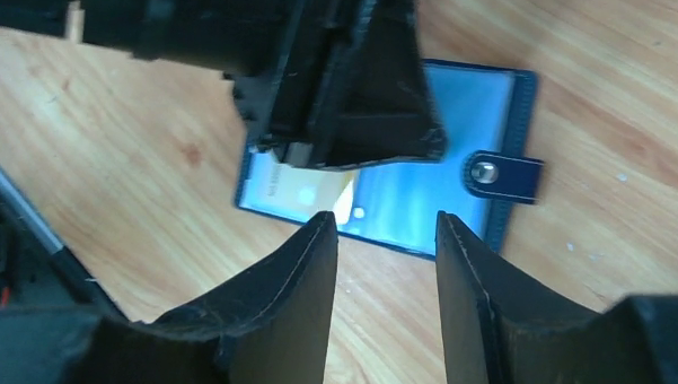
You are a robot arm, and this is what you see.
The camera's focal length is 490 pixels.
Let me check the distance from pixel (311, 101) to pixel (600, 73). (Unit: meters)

It comes to 0.147 meters.

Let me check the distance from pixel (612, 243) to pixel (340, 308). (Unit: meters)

It comes to 0.145 meters.

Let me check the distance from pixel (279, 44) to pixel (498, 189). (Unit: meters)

It comes to 0.124 meters.

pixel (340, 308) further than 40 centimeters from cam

no

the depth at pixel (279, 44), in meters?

Roughly 0.153 meters.

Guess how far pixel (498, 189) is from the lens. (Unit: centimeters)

Close to 22.0 centimeters.

